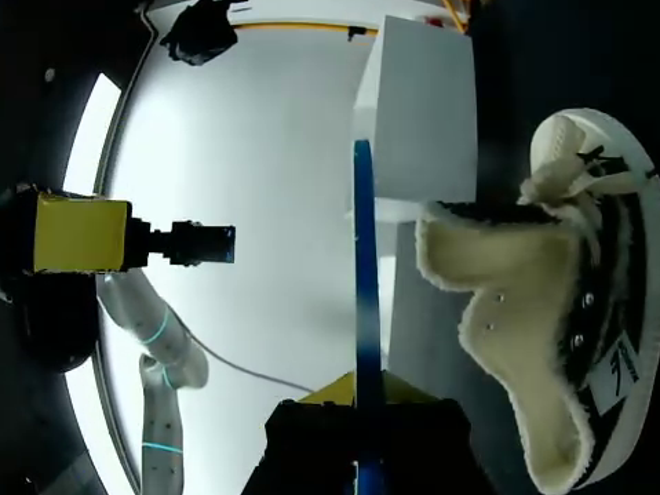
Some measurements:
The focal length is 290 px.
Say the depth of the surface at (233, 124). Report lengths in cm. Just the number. 161.2
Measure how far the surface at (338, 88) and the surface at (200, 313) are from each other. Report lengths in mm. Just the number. 1580
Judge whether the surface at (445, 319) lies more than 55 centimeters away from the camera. No
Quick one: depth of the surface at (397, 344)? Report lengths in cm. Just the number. 65.0
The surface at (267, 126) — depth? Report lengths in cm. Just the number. 161.5
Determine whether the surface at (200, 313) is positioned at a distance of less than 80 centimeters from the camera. No
